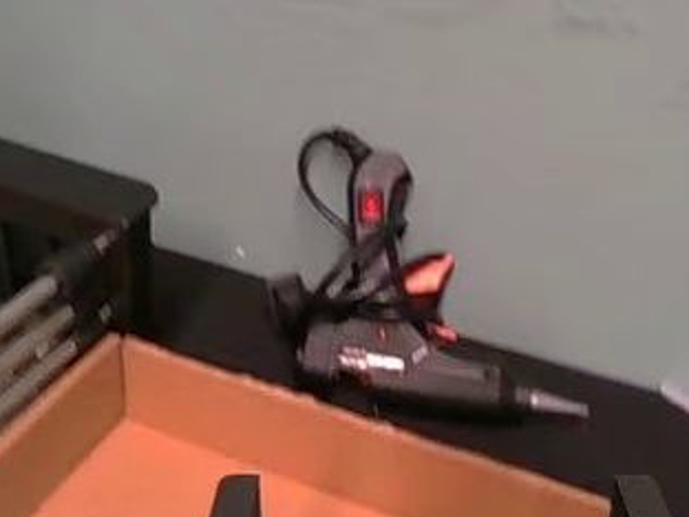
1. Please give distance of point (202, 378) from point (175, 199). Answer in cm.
Somewhere around 14.9 cm.
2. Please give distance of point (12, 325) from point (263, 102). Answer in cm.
Somewhere around 16.5 cm.
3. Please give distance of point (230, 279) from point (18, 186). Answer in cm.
Somewhere around 13.7 cm.
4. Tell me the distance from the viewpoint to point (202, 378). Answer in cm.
That's 33.3 cm.
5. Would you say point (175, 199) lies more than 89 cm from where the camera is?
No.
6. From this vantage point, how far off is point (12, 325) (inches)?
It's about 11.4 in away.
